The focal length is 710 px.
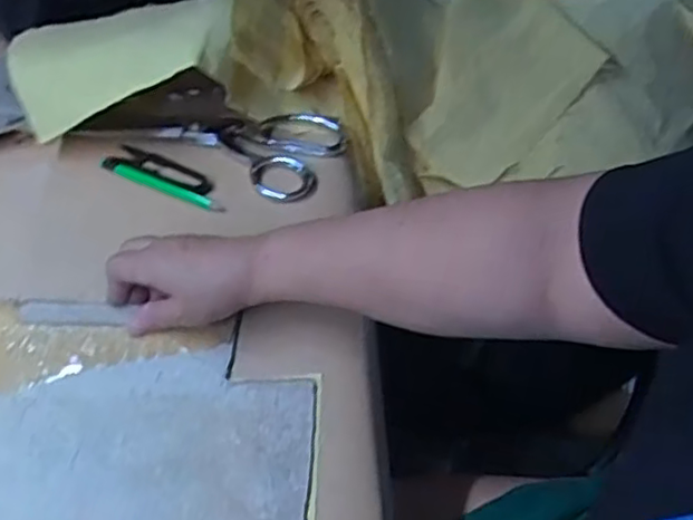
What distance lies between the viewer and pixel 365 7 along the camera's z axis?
568mm

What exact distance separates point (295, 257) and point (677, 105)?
449 mm

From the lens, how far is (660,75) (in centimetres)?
65.8

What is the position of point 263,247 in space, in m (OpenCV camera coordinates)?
(-0.051, -0.008, 0.435)

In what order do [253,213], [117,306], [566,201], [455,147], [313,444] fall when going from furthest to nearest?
[455,147] > [253,213] > [117,306] > [313,444] > [566,201]

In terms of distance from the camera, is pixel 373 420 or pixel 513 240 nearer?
pixel 513 240

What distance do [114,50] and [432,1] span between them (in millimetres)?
289

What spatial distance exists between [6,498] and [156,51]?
0.319 metres

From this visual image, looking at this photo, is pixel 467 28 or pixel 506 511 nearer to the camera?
pixel 506 511

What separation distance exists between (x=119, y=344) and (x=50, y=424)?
0.065 metres

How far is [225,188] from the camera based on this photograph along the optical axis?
21.49 inches

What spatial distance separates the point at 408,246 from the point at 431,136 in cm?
22.8

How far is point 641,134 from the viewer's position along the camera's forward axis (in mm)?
632

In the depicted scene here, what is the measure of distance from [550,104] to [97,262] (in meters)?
0.400

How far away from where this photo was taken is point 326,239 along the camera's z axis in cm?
42.4

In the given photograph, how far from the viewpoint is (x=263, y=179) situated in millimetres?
550

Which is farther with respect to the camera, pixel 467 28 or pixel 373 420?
pixel 467 28

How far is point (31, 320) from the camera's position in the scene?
0.479m

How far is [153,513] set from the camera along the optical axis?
40.1 centimetres

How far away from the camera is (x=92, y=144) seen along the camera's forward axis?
592 millimetres

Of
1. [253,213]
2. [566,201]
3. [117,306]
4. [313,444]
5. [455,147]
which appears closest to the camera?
[566,201]

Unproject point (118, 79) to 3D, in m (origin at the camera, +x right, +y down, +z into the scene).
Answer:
(-0.171, -0.136, 0.533)

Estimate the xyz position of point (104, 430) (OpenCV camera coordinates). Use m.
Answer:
(-0.149, 0.105, 0.436)
